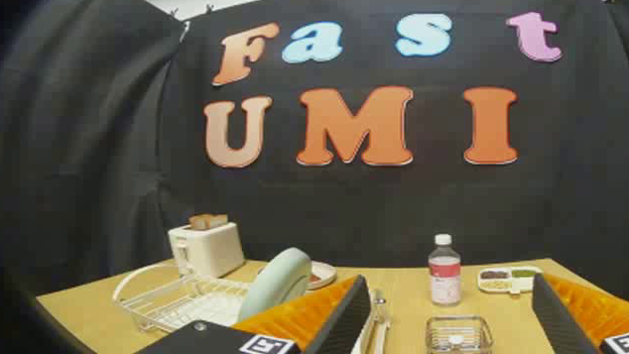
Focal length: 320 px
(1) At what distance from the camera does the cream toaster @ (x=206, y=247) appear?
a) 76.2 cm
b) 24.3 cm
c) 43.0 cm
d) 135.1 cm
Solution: a) 76.2 cm
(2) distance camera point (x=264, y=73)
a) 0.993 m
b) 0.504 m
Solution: a) 0.993 m
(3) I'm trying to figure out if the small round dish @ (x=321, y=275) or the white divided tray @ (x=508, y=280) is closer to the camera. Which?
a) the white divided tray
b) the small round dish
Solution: a) the white divided tray
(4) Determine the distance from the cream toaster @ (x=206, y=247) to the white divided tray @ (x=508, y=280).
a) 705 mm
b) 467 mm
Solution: a) 705 mm
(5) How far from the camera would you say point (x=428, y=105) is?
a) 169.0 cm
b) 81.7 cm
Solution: b) 81.7 cm
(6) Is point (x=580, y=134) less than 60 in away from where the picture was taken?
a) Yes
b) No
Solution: a) Yes
